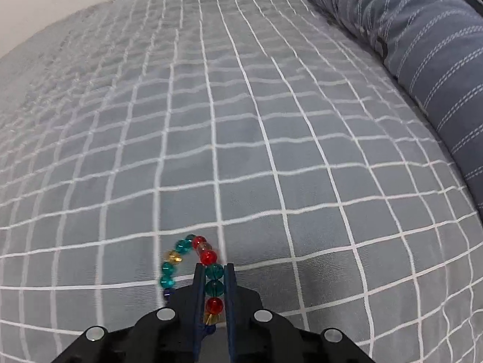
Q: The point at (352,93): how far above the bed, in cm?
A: 0.0 cm
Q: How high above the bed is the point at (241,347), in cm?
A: 7.1 cm
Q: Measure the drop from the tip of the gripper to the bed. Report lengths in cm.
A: 1.9 cm
